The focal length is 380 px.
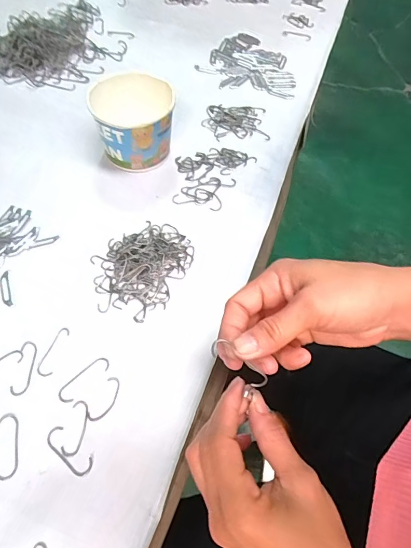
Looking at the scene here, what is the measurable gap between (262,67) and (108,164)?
289 millimetres

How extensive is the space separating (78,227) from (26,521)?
0.875ft

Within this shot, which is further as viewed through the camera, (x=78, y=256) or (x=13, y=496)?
(x=78, y=256)

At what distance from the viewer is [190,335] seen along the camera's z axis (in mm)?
353

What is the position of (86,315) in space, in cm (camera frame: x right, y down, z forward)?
(-11.3, 3.9, 36.0)

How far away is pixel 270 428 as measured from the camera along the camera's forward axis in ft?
0.789

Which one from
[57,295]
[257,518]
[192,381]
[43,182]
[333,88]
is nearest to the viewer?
[257,518]

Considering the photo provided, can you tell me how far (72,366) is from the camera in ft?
1.104

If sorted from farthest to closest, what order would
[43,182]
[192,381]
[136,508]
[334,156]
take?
[334,156] → [43,182] → [192,381] → [136,508]

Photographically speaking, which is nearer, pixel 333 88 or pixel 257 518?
pixel 257 518

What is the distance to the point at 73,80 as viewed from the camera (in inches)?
21.01

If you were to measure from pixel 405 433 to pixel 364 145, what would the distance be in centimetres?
174.7

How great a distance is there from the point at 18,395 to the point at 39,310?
0.259ft

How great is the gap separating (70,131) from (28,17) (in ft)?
0.657

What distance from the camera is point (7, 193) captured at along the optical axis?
0.431 m

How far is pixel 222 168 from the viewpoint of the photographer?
0.464m

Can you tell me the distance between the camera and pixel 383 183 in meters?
1.607

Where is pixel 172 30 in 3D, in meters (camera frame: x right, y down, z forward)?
(-0.054, -0.392, 0.615)

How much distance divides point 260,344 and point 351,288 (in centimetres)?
6.3

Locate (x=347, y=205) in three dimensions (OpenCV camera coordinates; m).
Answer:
(0.586, -0.283, 1.567)

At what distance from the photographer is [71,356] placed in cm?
34.1

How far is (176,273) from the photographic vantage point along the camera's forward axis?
38.9cm

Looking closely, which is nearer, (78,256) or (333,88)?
(78,256)
